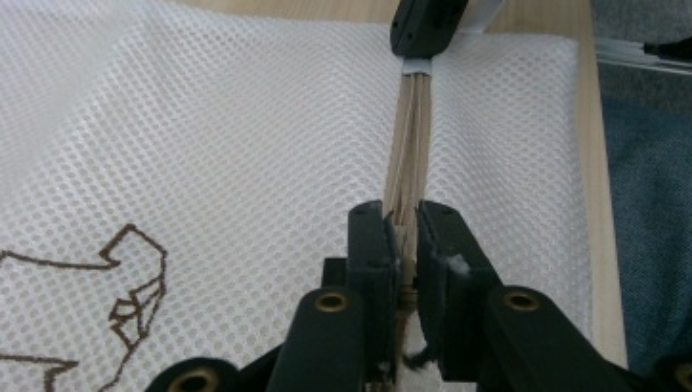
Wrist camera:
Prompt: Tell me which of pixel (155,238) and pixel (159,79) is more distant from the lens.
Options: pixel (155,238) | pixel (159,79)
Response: pixel (159,79)

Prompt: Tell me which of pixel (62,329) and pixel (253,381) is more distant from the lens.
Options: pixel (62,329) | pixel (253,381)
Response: pixel (62,329)

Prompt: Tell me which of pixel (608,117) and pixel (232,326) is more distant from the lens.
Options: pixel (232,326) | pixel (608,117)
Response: pixel (608,117)

